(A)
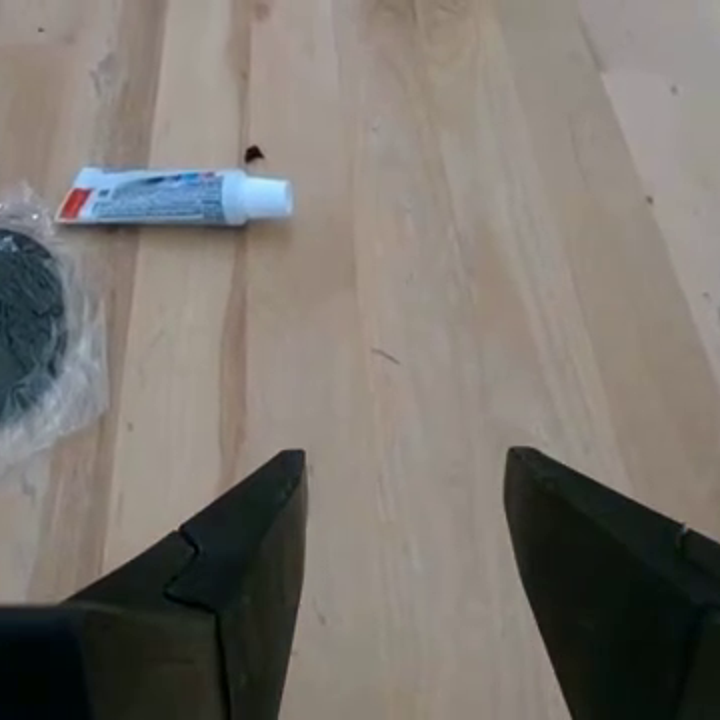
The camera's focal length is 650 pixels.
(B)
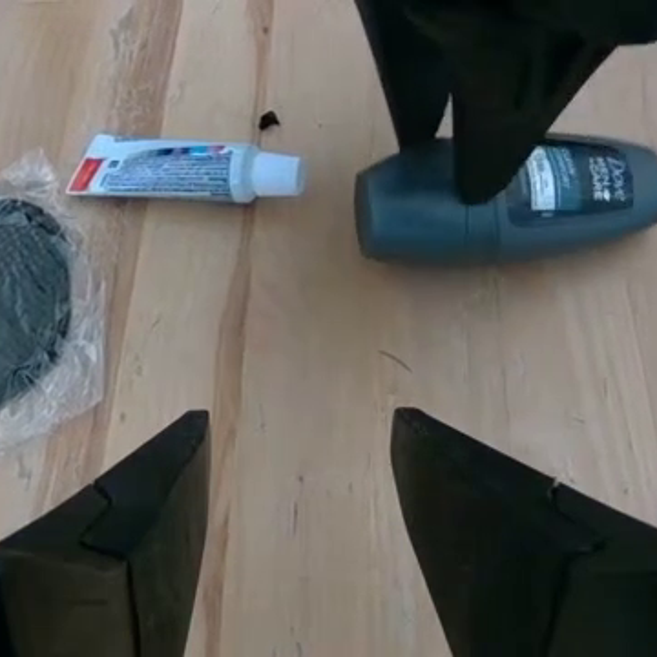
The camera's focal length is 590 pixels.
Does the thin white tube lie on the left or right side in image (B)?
Left.
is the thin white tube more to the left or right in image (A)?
Left.
